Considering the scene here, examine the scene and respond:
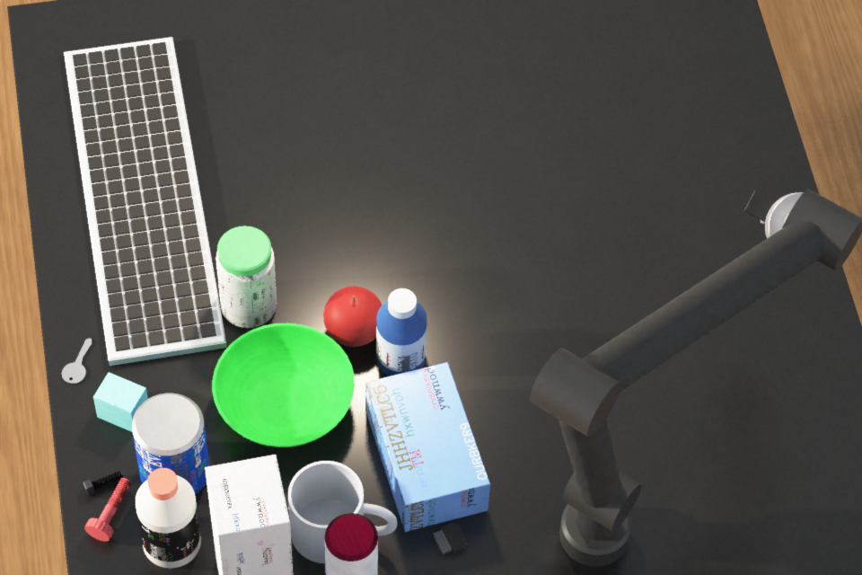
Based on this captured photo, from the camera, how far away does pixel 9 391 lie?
3414 millimetres

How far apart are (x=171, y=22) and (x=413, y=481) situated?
2.358ft

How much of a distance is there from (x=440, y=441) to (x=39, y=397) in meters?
1.069

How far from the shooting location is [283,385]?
260.4cm

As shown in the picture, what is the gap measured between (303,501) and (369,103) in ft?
1.771

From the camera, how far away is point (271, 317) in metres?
2.655

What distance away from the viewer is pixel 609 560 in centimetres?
248.9

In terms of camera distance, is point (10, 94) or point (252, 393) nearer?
point (252, 393)

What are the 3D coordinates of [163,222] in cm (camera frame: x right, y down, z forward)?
(-30.3, -7.4, 270.4)

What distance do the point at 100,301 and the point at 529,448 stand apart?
50.5 cm

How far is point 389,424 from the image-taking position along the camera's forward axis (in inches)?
99.04

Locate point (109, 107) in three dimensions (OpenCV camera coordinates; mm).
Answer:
(-376, -211, 2785)

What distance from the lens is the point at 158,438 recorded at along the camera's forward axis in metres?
2.445

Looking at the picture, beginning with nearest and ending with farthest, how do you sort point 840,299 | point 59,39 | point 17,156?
point 840,299, point 59,39, point 17,156

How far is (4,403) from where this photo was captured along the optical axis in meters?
3.402

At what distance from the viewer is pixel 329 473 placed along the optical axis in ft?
8.150

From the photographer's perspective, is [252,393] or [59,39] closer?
[252,393]
